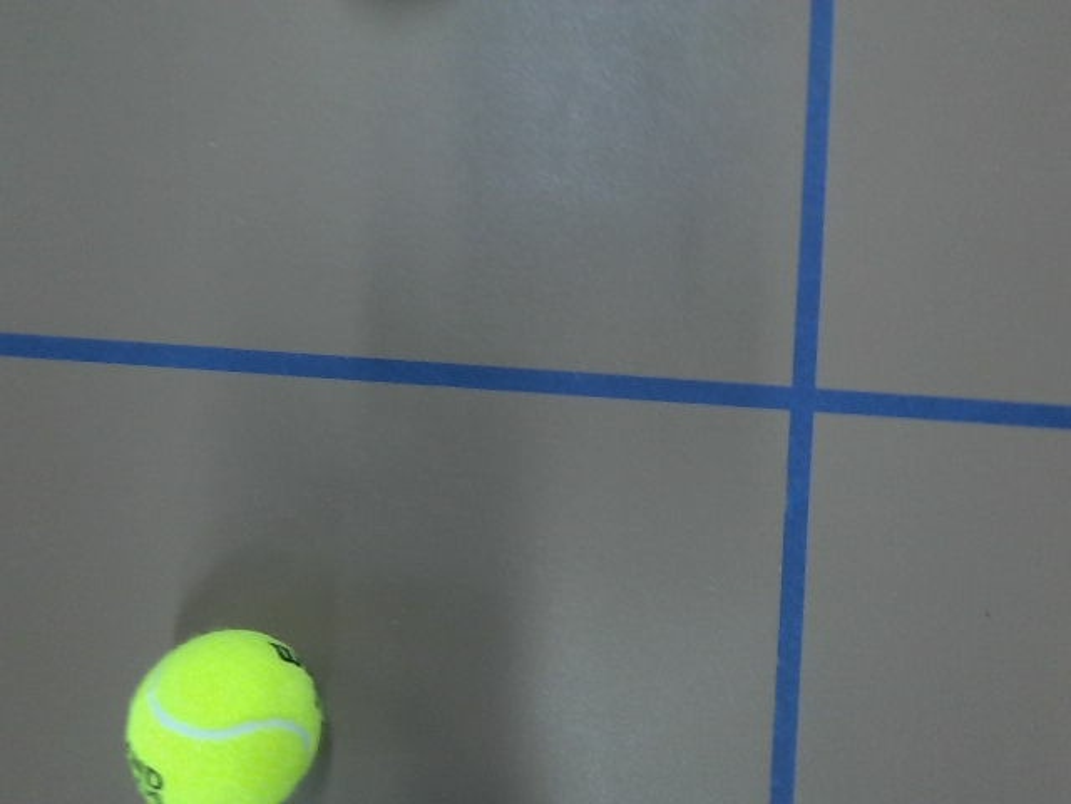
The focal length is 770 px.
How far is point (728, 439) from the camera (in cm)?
33.2
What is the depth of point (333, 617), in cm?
33.2
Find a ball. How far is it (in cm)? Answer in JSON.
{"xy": [225, 719], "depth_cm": 26.9}
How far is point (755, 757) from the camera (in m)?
0.327
